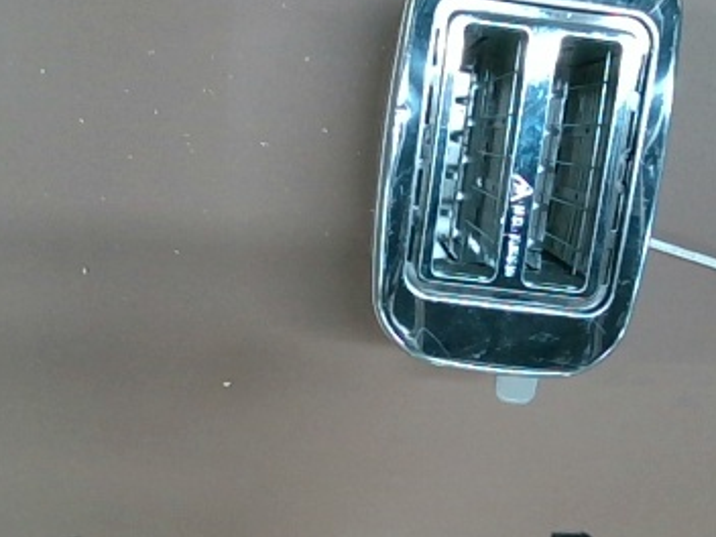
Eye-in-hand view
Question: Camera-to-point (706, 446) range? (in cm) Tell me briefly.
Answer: The estimated depth of point (706, 446) from the camera is 64.4 centimetres.

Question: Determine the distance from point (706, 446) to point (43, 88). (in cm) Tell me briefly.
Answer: Going straight from point (706, 446) to point (43, 88) covers 60.0 centimetres.

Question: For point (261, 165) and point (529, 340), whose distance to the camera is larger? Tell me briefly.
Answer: As for point (261, 165) and point (529, 340), the farther away is point (261, 165).

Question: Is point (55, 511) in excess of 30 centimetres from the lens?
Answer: Yes

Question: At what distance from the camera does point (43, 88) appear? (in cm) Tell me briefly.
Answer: Relative to the camera, point (43, 88) sits at a depth of 59.9 centimetres.

